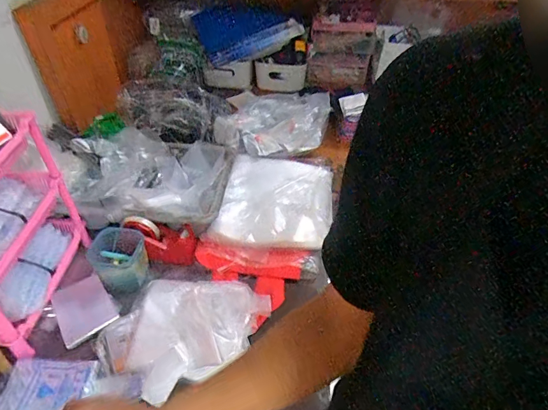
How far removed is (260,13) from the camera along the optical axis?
1.333 metres

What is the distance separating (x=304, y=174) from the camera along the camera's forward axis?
106.0cm

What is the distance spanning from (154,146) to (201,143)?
0.124 meters

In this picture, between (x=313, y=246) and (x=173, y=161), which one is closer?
(x=313, y=246)

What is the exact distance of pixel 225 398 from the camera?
43.0 centimetres

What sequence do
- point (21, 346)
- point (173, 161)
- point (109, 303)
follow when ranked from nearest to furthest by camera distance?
point (21, 346) < point (109, 303) < point (173, 161)

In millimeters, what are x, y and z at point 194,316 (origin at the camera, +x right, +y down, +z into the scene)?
(-150, 211, 734)

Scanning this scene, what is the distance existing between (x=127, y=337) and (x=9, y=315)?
0.211 m

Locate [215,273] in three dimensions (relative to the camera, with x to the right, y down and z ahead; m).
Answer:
(-0.129, 0.151, 0.859)

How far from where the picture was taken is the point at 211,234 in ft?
2.916

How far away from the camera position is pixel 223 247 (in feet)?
2.854

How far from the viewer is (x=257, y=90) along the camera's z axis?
1.497m

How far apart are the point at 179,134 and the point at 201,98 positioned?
0.136 m

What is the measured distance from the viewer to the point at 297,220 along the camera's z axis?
36.16 inches

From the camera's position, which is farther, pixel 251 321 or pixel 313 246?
pixel 313 246

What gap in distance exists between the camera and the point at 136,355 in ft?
2.288

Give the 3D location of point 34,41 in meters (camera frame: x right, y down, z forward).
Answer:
(-0.626, -0.428, 1.014)

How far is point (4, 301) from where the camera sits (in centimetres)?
71.1

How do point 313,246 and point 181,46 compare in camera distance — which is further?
point 181,46

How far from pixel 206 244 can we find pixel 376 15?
3.731ft

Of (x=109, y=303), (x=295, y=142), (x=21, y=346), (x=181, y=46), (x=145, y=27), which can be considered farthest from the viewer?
(x=145, y=27)

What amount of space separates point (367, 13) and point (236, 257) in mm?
1112

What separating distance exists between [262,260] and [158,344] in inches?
10.76
